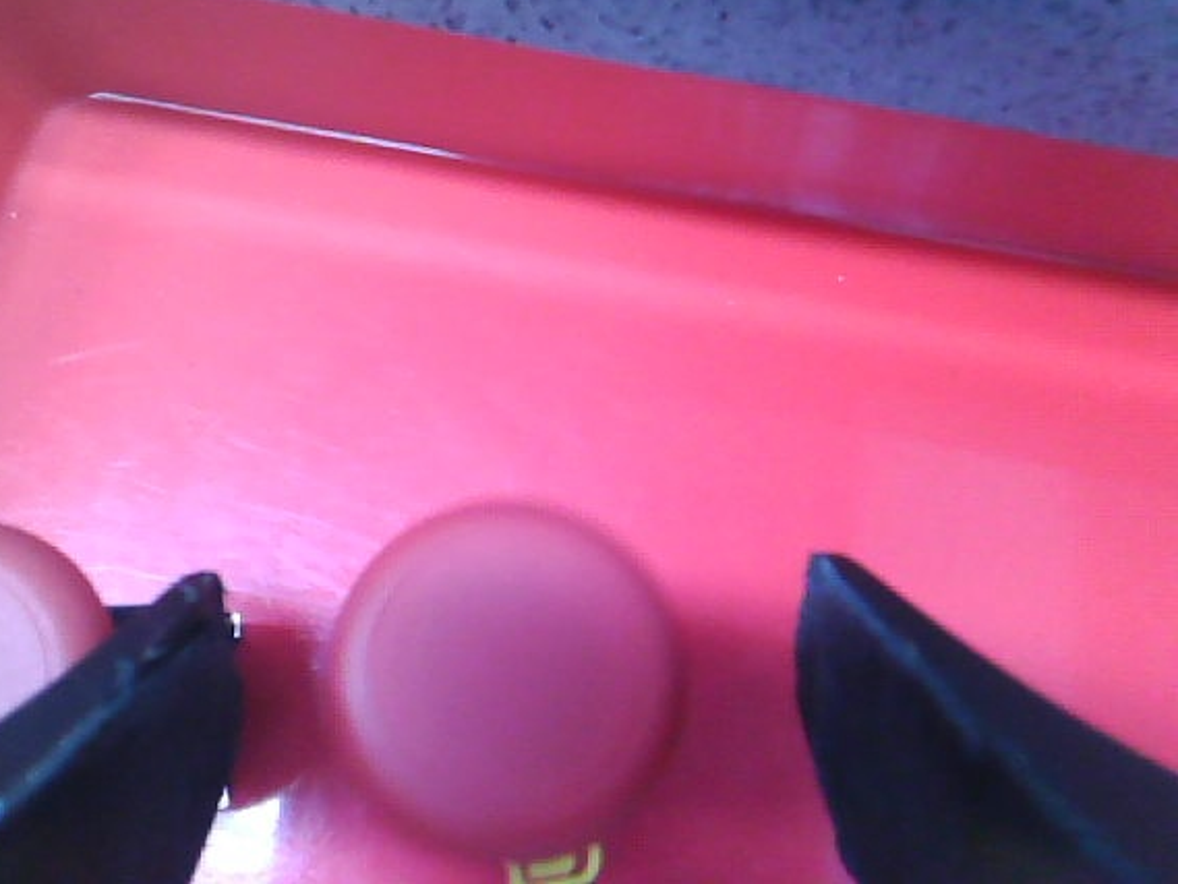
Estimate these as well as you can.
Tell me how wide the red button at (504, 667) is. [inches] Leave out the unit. 1.4
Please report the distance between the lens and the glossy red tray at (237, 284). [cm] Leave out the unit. 20.3
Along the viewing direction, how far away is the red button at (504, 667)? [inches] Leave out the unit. 4.3
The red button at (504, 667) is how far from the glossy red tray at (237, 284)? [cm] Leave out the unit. 11.8
